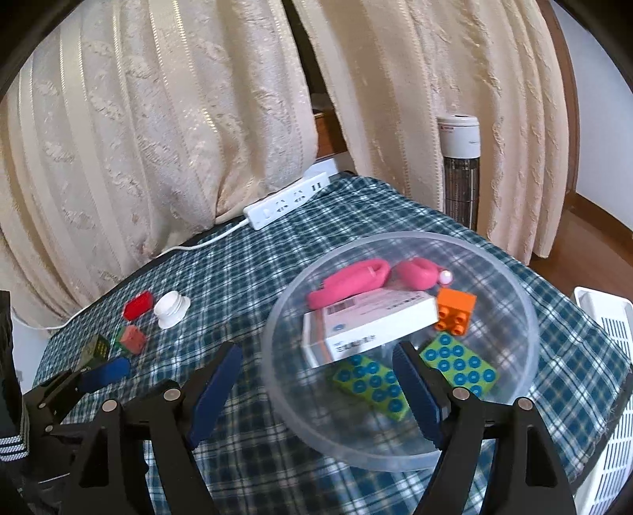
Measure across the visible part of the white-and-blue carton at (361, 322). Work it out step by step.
True size: about 10.2 cm
Edges: (301, 344), (434, 296)
Size in the image = sqrt((434 - 301)^2 + (344 - 296)^2) = 141 px
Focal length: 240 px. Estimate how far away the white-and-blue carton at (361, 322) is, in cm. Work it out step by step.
Distance from the camera = focal length * true size / size in the image = 240 * 10.2 / 141 = 17.4 cm
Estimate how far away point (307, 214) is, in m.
0.42
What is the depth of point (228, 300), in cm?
30.8
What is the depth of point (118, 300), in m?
0.43
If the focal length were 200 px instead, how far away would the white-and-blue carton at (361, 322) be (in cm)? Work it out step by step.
Distance from the camera = focal length * true size / size in the image = 200 * 10.2 / 141 = 14.5 cm
